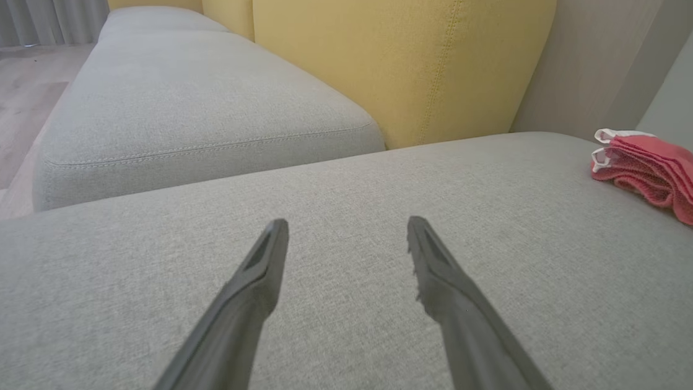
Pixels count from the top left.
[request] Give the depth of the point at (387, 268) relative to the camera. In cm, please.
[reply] approx. 20.1 cm
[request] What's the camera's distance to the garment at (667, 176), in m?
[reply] approx. 0.297 m
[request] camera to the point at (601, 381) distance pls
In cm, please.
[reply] approx. 15.1 cm
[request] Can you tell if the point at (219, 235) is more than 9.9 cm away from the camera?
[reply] yes
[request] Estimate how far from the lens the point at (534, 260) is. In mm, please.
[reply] approx. 220 mm
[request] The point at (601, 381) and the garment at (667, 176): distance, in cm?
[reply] approx. 27.1 cm
